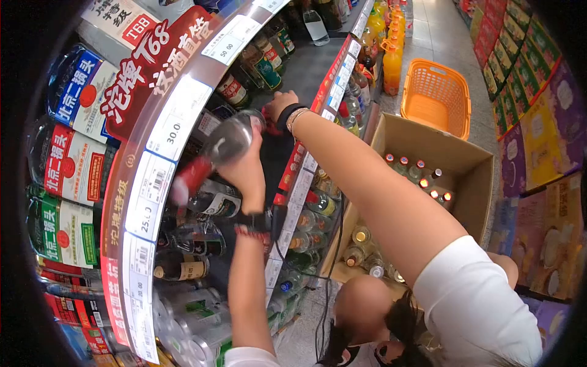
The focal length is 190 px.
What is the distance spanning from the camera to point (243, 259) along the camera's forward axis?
28.9cm

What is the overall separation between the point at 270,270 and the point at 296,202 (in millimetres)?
172

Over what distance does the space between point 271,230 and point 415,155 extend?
63.6 centimetres

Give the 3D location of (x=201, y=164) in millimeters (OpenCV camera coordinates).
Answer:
(-121, -28, 182)

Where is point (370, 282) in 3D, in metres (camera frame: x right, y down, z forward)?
(0.110, 0.170, 0.301)

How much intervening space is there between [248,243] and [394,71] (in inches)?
38.74

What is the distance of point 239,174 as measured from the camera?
11.77 inches

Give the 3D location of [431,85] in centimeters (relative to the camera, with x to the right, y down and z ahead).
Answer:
(63.6, -54.4, 72.4)

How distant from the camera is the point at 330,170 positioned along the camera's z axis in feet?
0.813

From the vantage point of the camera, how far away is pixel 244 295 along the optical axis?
0.882ft

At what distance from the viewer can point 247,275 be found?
11.16 inches

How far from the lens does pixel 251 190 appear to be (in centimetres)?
30.3

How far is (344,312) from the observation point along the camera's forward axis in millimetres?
325

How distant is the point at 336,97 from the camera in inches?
18.07

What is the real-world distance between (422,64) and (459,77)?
20.8 centimetres

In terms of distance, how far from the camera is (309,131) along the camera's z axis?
28.1 centimetres
